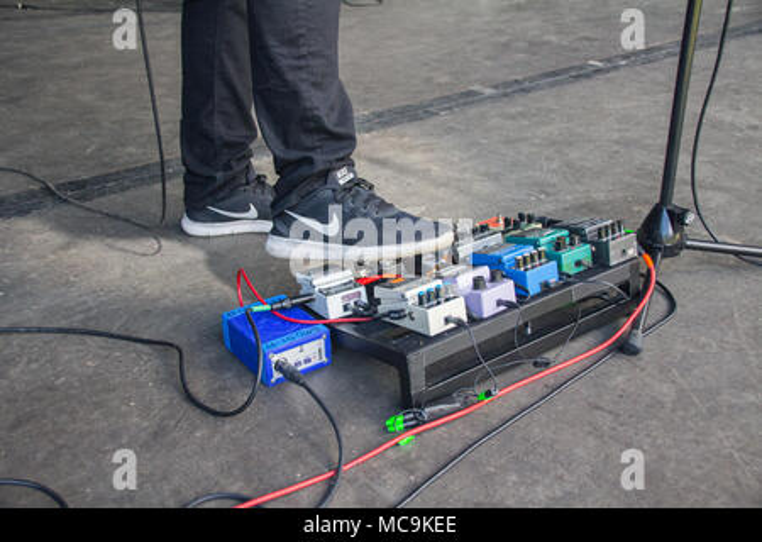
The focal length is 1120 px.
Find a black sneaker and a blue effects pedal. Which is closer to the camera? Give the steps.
Black sneaker: pixel (349, 224), depth ≈ 172.6 cm
Blue effects pedal: pixel (276, 341), depth ≈ 141.5 cm
Depths: 141.5 < 172.6
Closer: blue effects pedal
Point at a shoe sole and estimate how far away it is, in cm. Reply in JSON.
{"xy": [353, 253], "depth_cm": 171.2}
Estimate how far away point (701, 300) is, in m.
1.584
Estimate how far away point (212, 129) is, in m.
1.844
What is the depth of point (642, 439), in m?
1.296
